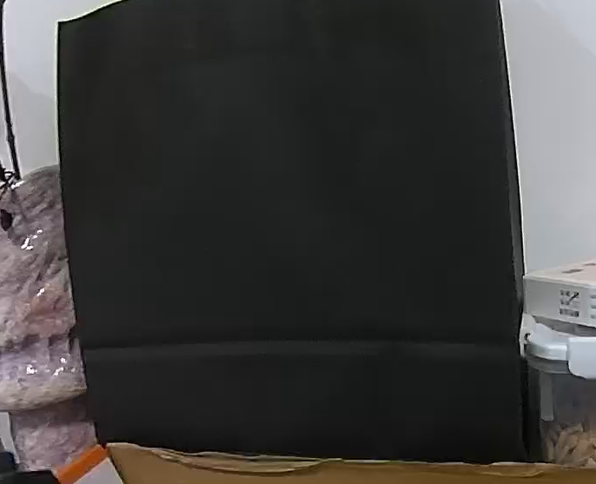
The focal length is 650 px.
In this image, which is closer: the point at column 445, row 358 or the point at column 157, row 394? The point at column 445, row 358
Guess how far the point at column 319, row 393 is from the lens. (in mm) 315 millimetres
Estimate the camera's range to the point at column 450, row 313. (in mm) 283 millimetres
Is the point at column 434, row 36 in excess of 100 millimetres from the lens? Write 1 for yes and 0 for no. 1
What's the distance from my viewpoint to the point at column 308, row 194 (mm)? 306 millimetres
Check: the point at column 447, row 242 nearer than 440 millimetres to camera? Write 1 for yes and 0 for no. 1
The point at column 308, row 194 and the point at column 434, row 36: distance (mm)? 93 millimetres
